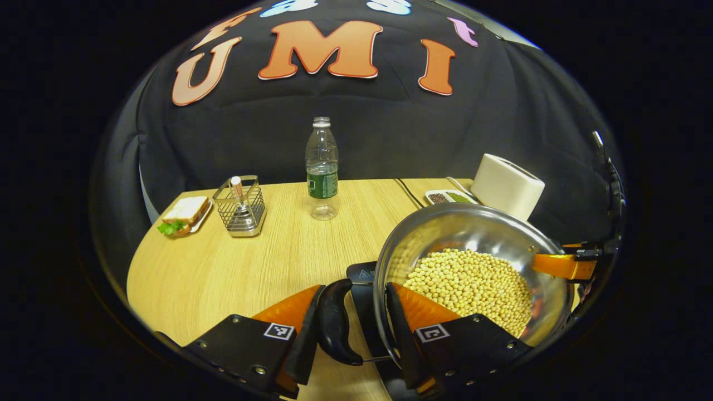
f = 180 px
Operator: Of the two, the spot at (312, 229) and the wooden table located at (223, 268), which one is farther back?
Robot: The spot at (312, 229) sits farther back.
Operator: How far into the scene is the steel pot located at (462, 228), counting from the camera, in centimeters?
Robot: Looks like 22.7 cm.
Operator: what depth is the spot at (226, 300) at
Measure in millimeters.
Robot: Depth: 187 mm.
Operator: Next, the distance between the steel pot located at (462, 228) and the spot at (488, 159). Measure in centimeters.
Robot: 43.6 cm or so.
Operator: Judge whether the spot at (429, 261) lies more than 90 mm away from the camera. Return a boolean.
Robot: True
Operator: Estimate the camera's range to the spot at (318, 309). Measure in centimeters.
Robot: Close to 10.0 cm.
